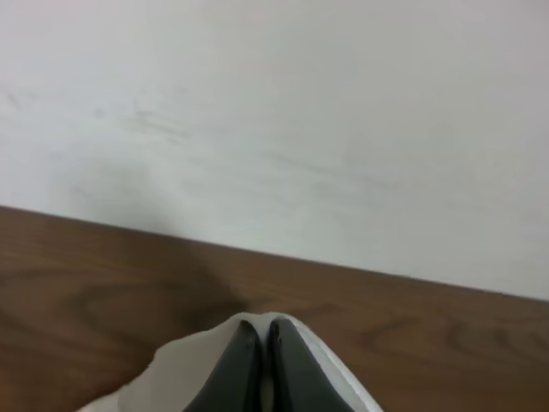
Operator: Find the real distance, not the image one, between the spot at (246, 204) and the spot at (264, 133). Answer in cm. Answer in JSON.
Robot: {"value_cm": 9}
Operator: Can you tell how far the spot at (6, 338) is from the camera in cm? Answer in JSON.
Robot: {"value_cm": 30}
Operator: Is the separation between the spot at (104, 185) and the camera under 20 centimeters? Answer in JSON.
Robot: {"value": false}
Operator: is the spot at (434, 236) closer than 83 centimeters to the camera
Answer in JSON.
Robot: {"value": true}
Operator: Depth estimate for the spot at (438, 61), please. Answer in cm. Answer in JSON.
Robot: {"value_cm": 32}
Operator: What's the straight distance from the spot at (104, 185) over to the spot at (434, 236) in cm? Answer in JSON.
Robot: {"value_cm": 40}
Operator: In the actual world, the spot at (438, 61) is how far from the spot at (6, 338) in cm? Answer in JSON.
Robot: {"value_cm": 43}
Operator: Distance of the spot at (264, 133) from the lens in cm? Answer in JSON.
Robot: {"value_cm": 35}
